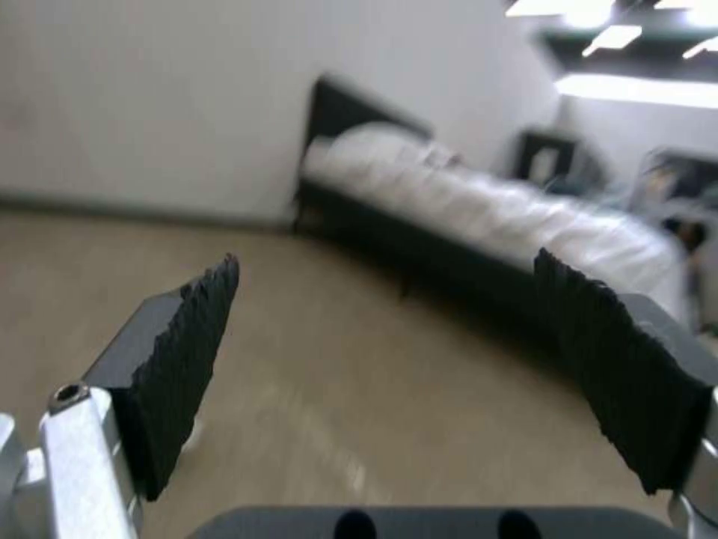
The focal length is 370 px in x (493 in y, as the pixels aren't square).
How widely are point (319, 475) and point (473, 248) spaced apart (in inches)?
45.65

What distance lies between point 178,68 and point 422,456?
71.56 inches

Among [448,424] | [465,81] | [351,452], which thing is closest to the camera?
[351,452]

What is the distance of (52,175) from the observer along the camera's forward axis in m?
1.596

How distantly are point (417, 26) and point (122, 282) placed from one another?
9.128ft

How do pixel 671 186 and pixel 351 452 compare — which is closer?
pixel 351 452

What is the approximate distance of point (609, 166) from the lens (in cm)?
568.7

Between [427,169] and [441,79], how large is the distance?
199.0cm

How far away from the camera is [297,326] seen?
138.0 cm

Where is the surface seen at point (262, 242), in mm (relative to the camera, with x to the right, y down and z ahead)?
(-578, -126, 2213)

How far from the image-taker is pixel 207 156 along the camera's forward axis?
2.067m

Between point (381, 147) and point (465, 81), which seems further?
point (465, 81)

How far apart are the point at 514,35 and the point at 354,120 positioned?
2877mm

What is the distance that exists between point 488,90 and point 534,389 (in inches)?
138.88

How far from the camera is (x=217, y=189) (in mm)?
2149

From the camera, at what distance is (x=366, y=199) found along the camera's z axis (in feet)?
6.946

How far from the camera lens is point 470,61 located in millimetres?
3860

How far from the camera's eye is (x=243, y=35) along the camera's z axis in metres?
2.065

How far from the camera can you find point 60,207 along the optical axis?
1.635 meters

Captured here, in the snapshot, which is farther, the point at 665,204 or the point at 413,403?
the point at 665,204

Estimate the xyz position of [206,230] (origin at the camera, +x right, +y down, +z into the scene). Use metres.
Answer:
(-0.865, -0.166, 2.075)

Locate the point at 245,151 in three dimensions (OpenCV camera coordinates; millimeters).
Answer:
(-688, -542, 2232)

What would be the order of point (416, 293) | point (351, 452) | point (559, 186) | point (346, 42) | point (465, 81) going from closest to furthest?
1. point (351, 452)
2. point (416, 293)
3. point (346, 42)
4. point (465, 81)
5. point (559, 186)
